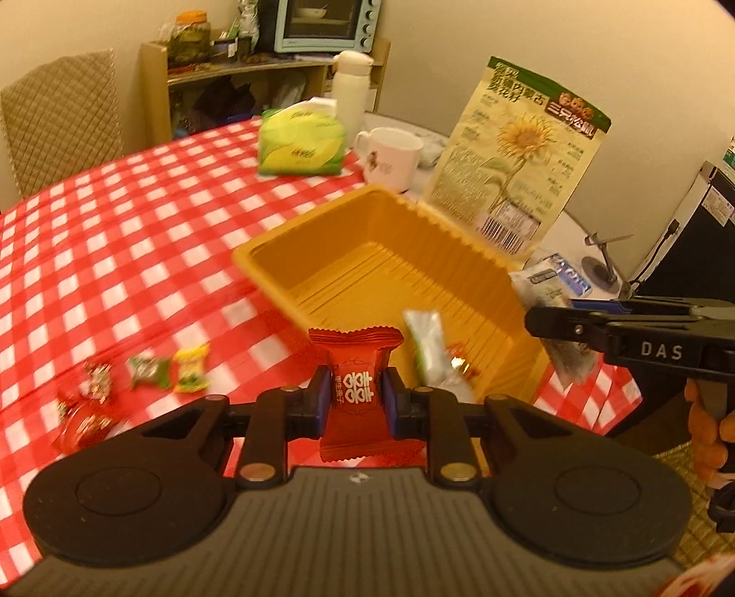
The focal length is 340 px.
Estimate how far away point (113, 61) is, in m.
0.689
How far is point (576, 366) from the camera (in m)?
0.178
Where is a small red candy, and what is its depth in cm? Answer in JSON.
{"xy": [460, 365], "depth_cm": 30.2}
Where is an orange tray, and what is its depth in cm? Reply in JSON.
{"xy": [359, 239], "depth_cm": 41.8}
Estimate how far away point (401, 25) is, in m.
1.061
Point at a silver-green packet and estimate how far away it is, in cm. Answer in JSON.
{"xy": [425, 340], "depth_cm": 31.1}
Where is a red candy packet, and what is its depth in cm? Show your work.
Location: (352, 368)
Edges: (358, 329), (369, 456)
Size in the image = √((369 - 358)² + (456 - 329)²) = 127 px
Physical size ≈ 5.8 cm
Depth = focal length × physical size / size in the image = 340 × 5.8 / 127 = 15.5 cm
